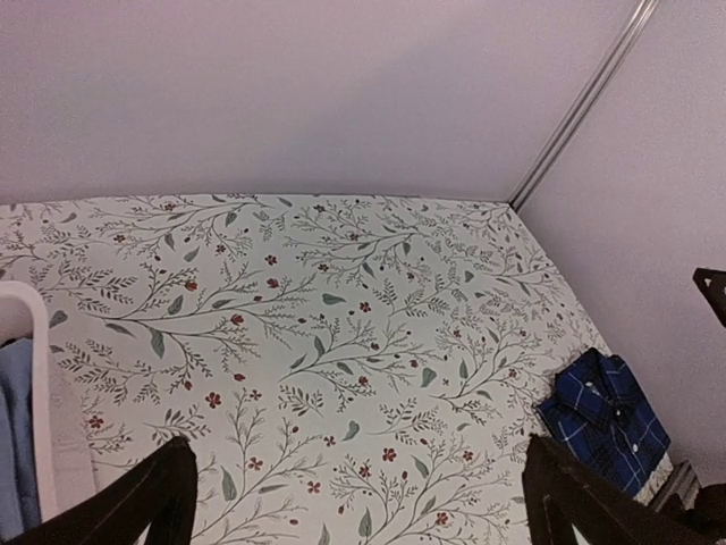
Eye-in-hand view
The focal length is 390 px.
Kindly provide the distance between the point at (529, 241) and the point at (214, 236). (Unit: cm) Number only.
64.0
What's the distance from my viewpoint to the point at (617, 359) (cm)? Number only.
58.6
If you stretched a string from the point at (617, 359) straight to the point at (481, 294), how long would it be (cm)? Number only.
29.8
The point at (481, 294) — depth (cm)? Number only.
61.8
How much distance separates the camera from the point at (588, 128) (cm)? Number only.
71.7
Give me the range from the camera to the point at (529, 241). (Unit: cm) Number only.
79.4
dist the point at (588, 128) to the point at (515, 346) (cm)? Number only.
52.6
